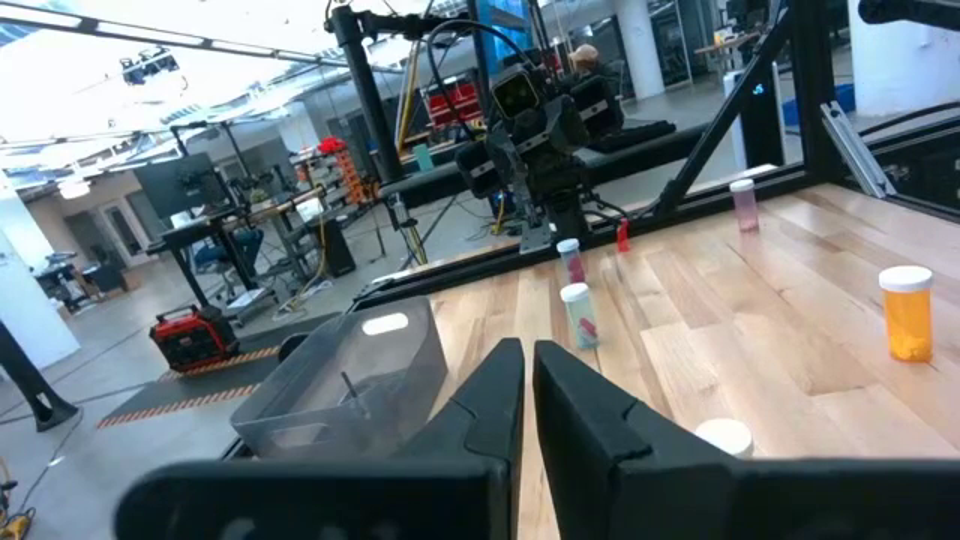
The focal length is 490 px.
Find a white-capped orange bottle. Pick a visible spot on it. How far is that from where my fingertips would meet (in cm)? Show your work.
Where the fingertips would meet: pixel (529, 359), depth: about 11.0 cm
White-capped orange bottle: pixel (905, 279), depth: about 27.9 cm
Ahead = object depth - fingertip depth = 27.9 - 11.0 = 16.9 cm
Right of the fingertips: about 23.4 cm
Down from the fingertips: about -1.6 cm
Distance = sqrt(ahead^2 + right^2 + down^2) = sqrt(16.9^2 + 23.4^2 + (-1.6)^2) = 28.9 cm
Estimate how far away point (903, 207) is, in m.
0.43
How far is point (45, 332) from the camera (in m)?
4.23
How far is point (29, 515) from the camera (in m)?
2.25
